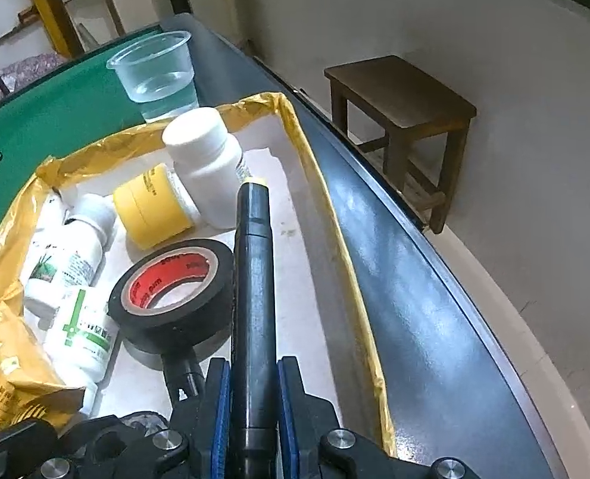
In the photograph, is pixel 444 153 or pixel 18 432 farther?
pixel 444 153

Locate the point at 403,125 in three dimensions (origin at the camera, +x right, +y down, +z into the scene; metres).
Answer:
(0.239, -0.249, 0.753)

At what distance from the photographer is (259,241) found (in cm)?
14.5

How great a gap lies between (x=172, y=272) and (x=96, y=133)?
256mm

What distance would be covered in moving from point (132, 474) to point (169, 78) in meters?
0.296

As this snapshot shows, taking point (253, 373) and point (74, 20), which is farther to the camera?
point (74, 20)

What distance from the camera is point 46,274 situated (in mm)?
163

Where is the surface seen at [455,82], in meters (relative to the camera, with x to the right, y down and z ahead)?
(0.427, -0.416, 0.838)

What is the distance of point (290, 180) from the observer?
21.8cm

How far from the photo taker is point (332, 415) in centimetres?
9.2

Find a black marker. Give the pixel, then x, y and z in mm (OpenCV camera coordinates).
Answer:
(253, 304), at (-14, 23, 127)

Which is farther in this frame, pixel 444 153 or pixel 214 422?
pixel 444 153

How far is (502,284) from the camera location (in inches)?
38.17

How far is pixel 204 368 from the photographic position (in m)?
0.150

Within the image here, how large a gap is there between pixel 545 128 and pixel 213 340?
31.93 inches

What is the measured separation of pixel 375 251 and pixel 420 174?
101.9 cm

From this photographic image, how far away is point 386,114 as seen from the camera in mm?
786

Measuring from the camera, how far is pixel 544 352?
33.47 inches
